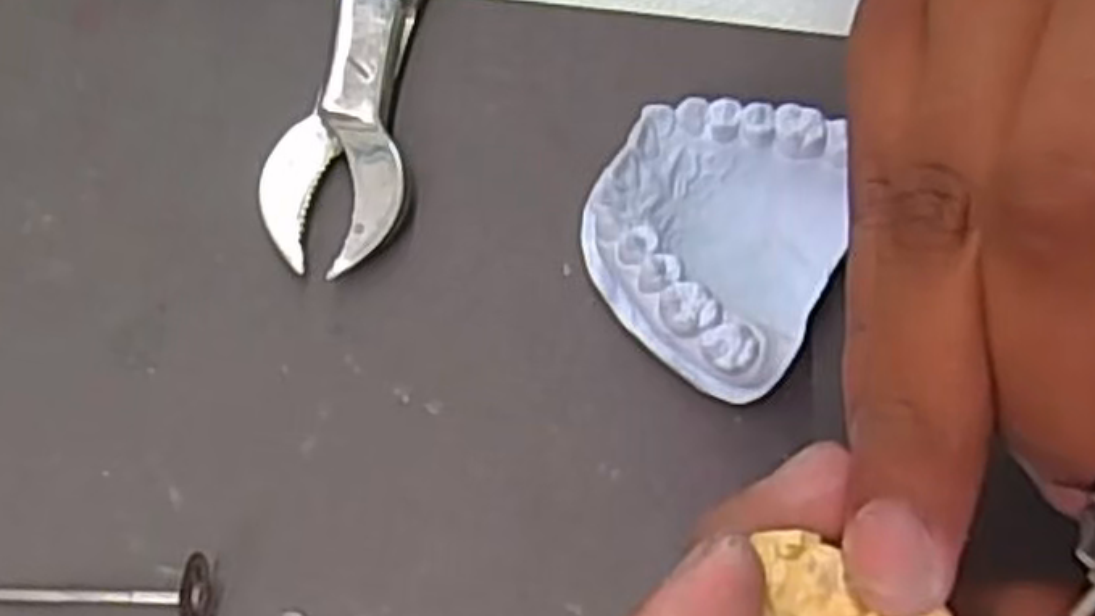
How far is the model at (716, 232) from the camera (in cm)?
23.9
